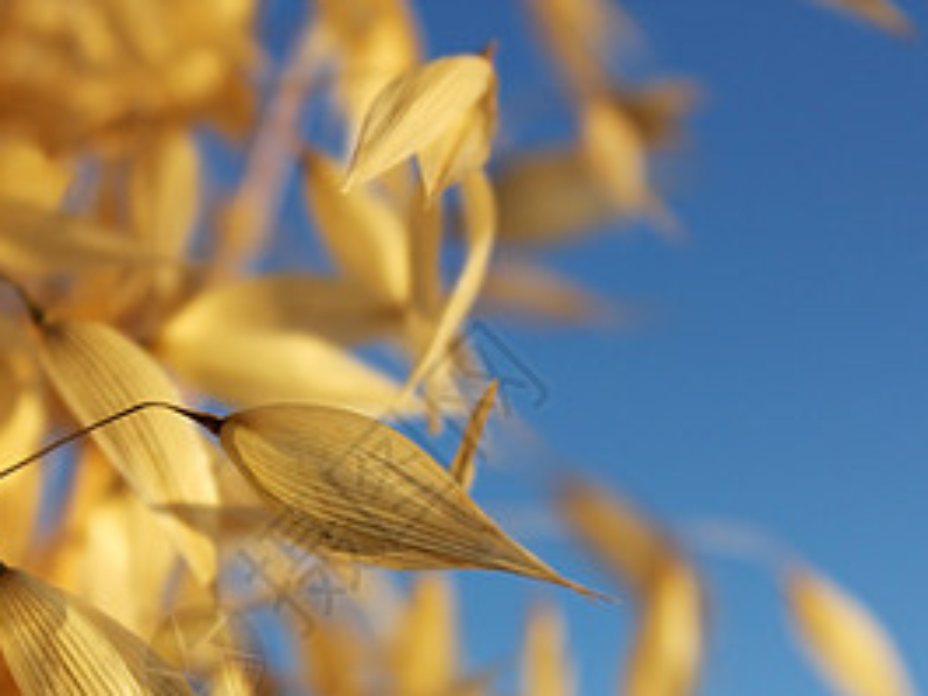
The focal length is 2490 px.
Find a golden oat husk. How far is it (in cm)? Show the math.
Location: (369, 494)
Edge pixels: (222, 424), (600, 596)
Apparent size = sqrt((600 - 222)^2 + (596 - 424)^2) = 415 px
Real size: about 2.3 cm
Distance from the camera = focal length * real size / apparent size = 2490 * 2.3 / 415 = 13.8 cm
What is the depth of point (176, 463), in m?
0.159
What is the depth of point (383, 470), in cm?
13.7
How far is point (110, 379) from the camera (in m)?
0.157
